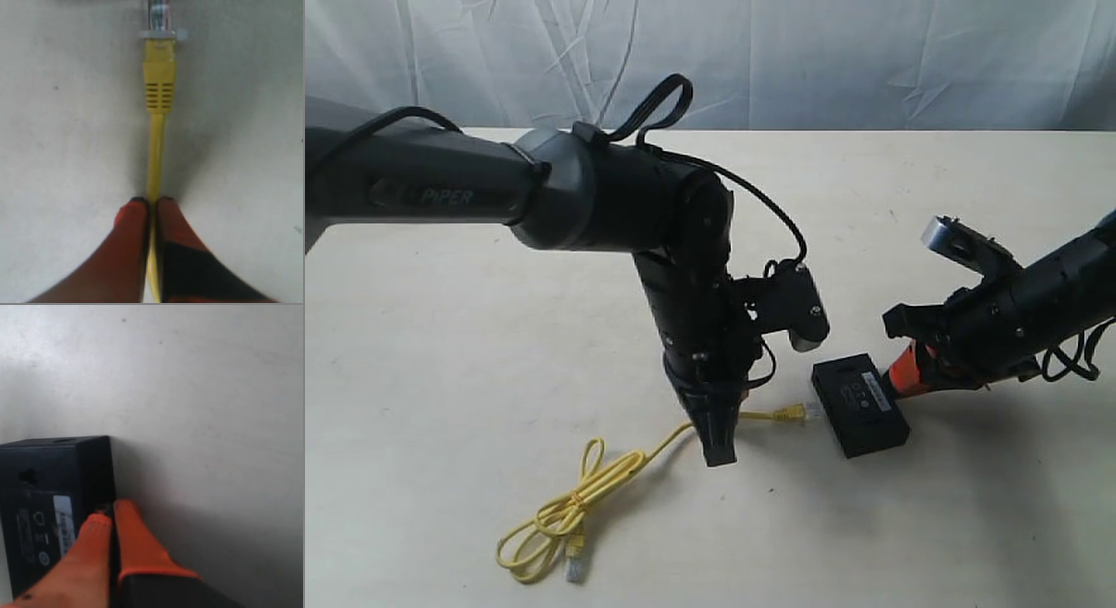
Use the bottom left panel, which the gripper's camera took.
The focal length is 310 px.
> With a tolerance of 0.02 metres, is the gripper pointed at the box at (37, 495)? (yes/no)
no
